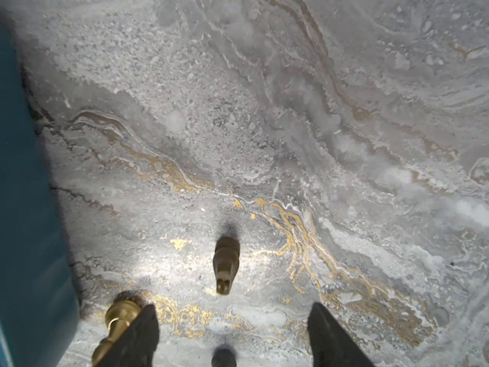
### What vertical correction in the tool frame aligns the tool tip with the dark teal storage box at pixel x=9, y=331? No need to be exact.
Down 0.02 m

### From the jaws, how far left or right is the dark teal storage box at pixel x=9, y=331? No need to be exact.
Left 0.10 m

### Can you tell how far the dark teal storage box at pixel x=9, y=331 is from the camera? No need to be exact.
0.11 m

